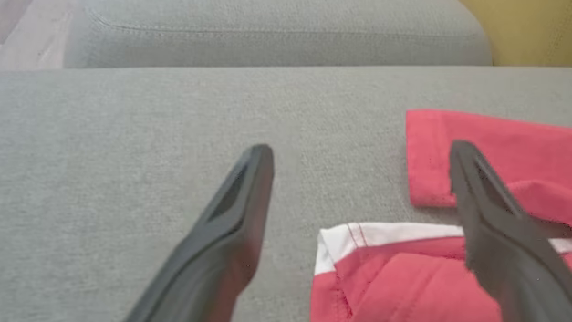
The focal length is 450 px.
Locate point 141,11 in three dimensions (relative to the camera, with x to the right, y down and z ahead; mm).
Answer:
(-160, -169, 516)

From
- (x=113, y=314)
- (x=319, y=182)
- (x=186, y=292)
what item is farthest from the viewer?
(x=319, y=182)

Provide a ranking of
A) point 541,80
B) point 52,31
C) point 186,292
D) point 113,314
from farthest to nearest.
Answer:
point 52,31 → point 541,80 → point 113,314 → point 186,292

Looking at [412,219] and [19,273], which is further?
[412,219]

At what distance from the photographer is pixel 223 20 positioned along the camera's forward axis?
20.51 inches

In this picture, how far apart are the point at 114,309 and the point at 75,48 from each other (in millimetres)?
422

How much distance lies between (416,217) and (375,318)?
86mm

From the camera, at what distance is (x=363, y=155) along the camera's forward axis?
0.903 feet

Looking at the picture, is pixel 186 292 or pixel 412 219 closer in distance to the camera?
pixel 186 292

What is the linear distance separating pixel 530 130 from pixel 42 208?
262mm

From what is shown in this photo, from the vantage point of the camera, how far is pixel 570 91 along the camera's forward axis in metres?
0.376

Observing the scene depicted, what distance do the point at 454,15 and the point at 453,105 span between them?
0.338m

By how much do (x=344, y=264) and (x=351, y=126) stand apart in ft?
0.413

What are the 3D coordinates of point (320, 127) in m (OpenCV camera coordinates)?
(0.023, -0.022, 0.298)

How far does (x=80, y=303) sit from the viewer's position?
196 millimetres

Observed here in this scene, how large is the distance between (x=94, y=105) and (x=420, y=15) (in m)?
0.442

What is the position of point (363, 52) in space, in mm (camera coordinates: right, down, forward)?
(97, -138, 551)

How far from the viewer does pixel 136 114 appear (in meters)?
0.302

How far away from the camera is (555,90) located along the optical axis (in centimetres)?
37.7

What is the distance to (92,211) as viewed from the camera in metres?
0.233

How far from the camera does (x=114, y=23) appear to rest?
511 millimetres

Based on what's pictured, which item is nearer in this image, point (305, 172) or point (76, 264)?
point (76, 264)

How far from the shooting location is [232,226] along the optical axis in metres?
0.083
